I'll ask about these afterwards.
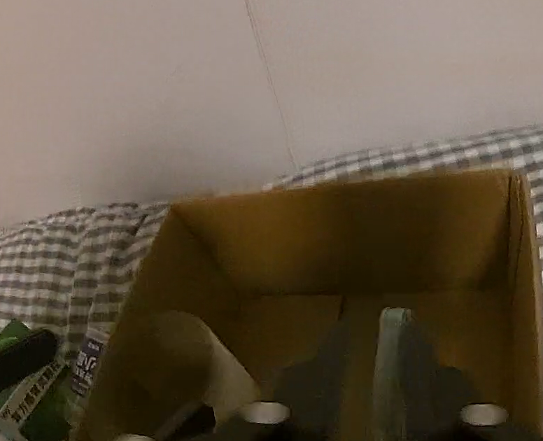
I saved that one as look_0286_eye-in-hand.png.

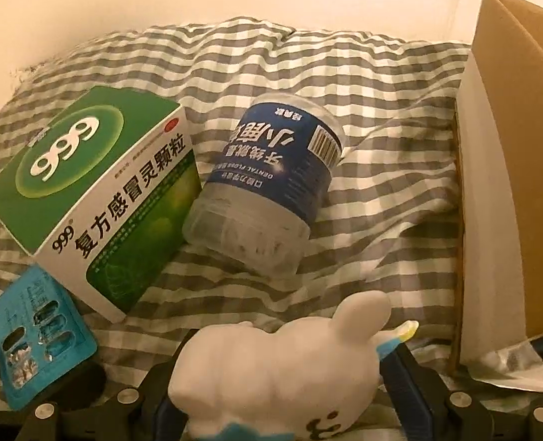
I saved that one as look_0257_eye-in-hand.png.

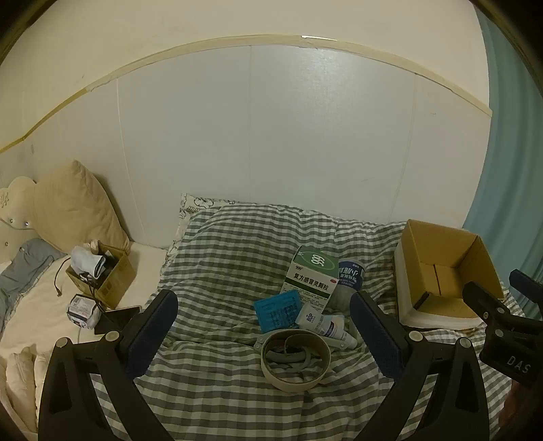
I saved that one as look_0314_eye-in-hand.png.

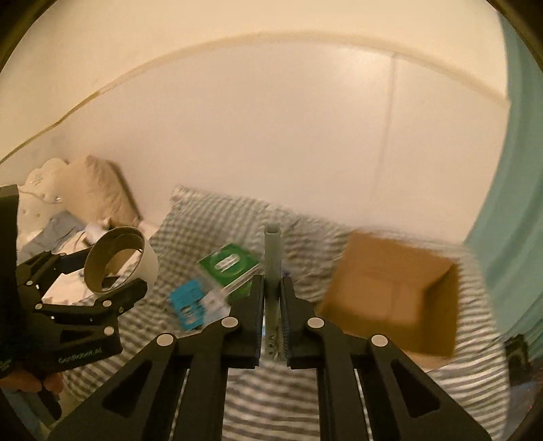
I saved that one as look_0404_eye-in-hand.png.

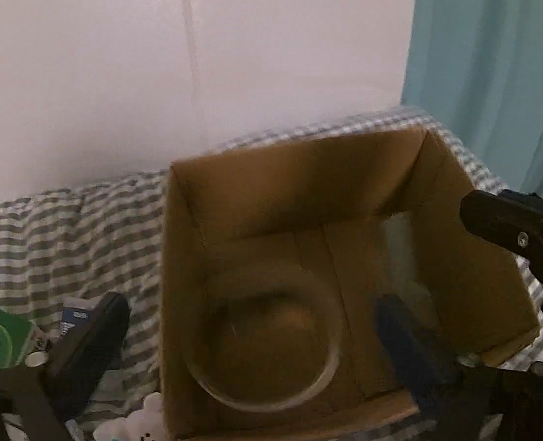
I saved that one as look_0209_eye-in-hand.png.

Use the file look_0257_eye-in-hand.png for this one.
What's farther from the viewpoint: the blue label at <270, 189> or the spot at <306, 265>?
spot at <306, 265>
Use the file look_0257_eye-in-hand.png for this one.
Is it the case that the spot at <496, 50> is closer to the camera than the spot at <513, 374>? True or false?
false
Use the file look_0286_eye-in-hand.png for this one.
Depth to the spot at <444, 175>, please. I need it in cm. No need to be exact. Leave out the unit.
21
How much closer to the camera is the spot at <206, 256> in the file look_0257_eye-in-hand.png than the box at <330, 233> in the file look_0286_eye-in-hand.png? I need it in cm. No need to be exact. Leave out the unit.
9
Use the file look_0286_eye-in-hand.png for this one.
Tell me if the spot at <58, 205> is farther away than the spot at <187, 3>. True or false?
true
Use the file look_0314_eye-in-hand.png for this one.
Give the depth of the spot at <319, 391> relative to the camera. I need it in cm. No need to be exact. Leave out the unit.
19
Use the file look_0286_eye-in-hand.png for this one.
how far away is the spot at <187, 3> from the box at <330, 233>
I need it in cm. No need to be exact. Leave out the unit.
24
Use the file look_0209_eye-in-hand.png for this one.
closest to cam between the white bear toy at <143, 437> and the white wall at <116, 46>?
white bear toy
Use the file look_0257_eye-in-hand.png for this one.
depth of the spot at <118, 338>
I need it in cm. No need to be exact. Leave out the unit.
13
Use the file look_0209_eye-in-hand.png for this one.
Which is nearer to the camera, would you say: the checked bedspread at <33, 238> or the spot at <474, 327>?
spot at <474, 327>
